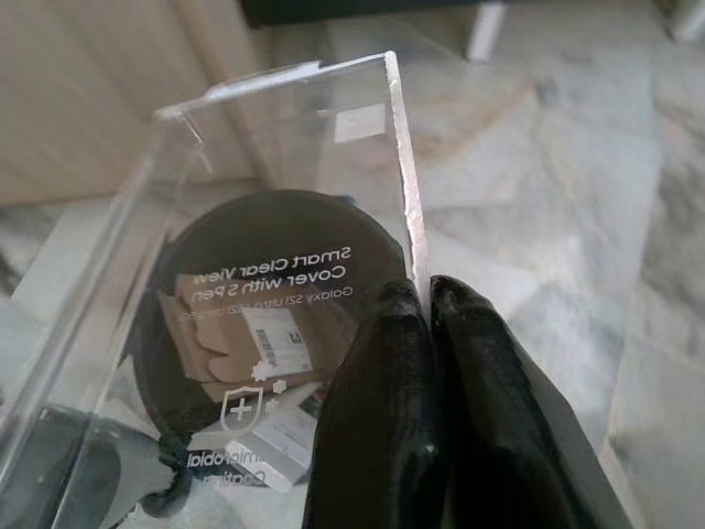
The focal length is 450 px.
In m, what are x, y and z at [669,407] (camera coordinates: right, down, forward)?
(0.481, 0.228, 0.674)

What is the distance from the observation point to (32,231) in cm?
81.8

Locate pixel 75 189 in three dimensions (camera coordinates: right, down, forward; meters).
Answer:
(-0.520, -0.128, 0.843)

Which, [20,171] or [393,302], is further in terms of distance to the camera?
[20,171]

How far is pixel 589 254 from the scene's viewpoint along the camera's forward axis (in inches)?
29.37

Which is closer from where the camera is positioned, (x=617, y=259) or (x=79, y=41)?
(x=79, y=41)

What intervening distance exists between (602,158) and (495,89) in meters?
0.227

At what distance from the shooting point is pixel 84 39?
467 mm

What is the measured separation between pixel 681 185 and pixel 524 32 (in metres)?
0.396

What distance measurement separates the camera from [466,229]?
77.2 cm

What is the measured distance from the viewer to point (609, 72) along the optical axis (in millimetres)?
829

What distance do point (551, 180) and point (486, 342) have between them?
0.809 meters

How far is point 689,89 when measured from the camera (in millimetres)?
816

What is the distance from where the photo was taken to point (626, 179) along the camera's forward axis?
30.88 inches

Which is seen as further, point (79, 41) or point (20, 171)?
point (20, 171)

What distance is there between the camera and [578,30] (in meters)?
0.846

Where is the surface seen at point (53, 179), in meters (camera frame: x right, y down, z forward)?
(-0.548, -0.143, 0.823)

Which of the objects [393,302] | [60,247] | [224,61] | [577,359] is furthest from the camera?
[60,247]

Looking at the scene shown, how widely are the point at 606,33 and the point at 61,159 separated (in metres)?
1.015

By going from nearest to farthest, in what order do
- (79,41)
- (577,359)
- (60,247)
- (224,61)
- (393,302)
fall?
(393,302), (79,41), (224,61), (577,359), (60,247)

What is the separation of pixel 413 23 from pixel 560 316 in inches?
23.83

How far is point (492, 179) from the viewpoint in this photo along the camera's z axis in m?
0.795

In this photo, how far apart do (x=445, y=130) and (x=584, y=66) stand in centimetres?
29.0
